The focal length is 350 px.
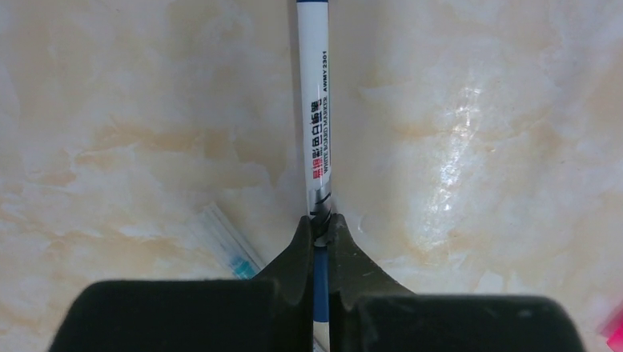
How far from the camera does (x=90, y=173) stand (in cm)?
14.4

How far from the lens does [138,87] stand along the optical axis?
0.131 m

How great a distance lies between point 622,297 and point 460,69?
0.499 ft

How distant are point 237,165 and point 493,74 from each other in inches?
4.17

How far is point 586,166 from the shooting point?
142mm

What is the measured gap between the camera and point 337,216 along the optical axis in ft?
0.453

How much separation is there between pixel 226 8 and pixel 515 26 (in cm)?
10.3

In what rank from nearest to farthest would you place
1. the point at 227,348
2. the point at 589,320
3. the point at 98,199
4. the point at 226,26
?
1. the point at 227,348
2. the point at 226,26
3. the point at 98,199
4. the point at 589,320

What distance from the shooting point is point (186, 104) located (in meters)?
0.133

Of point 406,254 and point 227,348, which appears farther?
point 406,254

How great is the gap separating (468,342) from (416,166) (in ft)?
0.384

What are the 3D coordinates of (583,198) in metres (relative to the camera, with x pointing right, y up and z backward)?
(0.121, -0.010, -0.148)

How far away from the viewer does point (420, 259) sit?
16.0 centimetres

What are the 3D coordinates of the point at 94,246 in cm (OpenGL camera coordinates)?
(-9.7, -3.1, -15.7)

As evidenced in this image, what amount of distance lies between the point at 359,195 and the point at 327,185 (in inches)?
0.63

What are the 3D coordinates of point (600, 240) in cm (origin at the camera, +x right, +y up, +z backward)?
(13.7, -3.1, -15.6)

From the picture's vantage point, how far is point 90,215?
15.1 cm

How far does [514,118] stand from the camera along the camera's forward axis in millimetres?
134

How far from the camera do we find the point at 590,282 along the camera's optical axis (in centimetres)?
16.6

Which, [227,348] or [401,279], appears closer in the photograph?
[227,348]

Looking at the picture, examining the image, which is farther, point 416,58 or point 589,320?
point 589,320

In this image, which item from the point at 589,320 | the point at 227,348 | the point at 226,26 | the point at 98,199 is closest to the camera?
the point at 227,348

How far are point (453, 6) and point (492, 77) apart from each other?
3.0cm
